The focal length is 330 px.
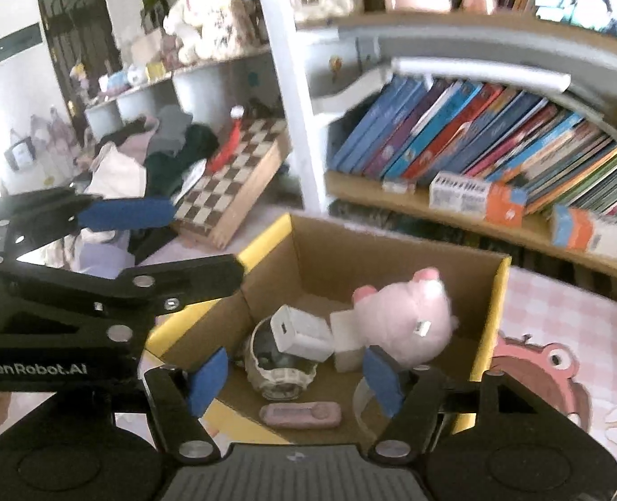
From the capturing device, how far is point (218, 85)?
0.822 meters

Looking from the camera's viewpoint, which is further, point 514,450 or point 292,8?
point 292,8

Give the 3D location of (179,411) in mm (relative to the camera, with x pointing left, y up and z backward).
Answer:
(29, -36, -65)

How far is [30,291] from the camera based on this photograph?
7.7cm

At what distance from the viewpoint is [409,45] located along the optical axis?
56.4cm

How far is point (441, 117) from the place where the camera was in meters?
0.452

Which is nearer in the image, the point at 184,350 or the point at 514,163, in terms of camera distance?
the point at 184,350

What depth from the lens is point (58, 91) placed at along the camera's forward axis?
178.2 cm

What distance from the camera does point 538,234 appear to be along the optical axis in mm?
395

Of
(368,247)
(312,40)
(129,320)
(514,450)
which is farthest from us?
(312,40)

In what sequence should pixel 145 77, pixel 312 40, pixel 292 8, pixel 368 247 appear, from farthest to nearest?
pixel 145 77 → pixel 312 40 → pixel 292 8 → pixel 368 247

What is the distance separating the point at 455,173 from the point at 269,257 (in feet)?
1.080

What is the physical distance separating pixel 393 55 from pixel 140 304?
0.703 meters

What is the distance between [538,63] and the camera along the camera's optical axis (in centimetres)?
40.2

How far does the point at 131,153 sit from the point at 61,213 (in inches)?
22.49

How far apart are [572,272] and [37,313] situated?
68.3 cm

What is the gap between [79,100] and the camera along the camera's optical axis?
5.620ft

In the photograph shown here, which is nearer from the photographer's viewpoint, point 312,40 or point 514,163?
point 514,163

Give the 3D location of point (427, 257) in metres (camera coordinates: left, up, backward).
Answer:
(-0.111, -0.005, -0.298)

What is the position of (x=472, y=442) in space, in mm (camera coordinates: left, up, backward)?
(-33, -37, -53)

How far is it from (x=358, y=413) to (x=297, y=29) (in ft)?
1.665

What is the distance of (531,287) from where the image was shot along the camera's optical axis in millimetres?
370

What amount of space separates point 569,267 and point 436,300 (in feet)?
1.490
